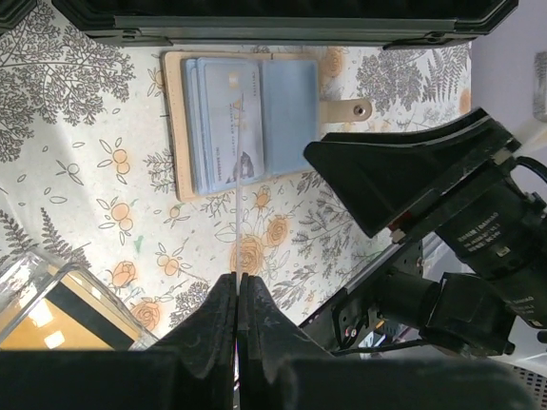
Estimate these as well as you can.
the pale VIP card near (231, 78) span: 8.6 cm
